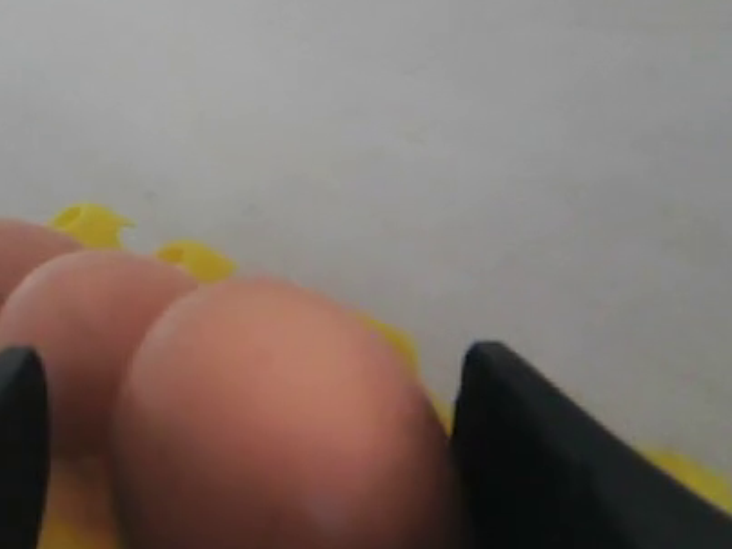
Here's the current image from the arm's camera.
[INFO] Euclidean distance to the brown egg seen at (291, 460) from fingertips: 3.0 centimetres
